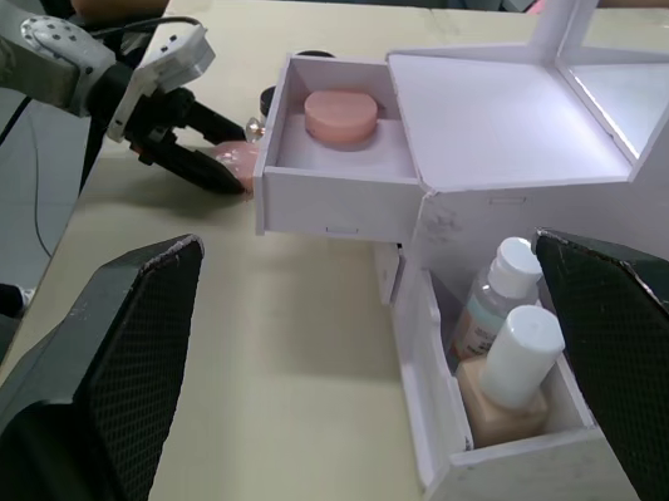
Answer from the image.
Query: open gripper how much for the pink makeup sponge at (339, 117) (inches)? Answer in JSON.
Result: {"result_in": 2.0}
Query: Let me know the depth of the white cap at (529, 345). (in inches) Answer in JSON.
Result: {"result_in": 7.7}
